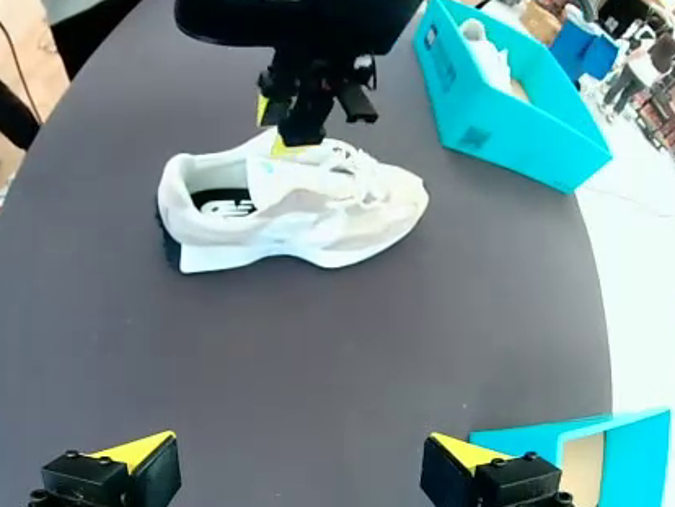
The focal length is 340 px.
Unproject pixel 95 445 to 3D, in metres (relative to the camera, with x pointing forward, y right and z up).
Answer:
(0.236, -0.238, -0.181)

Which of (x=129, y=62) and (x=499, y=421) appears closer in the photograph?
(x=499, y=421)

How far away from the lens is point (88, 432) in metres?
0.24

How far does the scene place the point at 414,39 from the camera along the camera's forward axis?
64.5cm

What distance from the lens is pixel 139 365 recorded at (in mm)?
284

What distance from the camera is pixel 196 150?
1.331 ft

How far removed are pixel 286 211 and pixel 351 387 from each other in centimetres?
18.3

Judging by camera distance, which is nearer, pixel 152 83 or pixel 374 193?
pixel 374 193

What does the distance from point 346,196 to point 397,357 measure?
0.573 ft

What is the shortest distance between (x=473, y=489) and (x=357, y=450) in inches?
10.43

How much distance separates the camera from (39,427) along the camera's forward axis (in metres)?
0.22

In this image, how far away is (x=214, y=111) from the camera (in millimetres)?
442

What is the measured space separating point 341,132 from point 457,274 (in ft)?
0.81

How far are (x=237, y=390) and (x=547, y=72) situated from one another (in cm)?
86.3

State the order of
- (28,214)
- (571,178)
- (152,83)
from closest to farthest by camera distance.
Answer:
(28,214), (152,83), (571,178)

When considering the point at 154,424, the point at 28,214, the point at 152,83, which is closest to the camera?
the point at 154,424

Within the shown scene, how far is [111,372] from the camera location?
273mm

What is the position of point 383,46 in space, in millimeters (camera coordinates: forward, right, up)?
(166, 28, 117)

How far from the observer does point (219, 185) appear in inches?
13.15

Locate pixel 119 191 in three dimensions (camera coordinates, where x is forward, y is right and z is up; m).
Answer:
(0.359, -0.262, 0.088)

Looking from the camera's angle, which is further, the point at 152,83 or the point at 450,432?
the point at 152,83

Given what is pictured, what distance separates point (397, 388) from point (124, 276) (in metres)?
0.32

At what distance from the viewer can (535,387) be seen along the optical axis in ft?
1.24
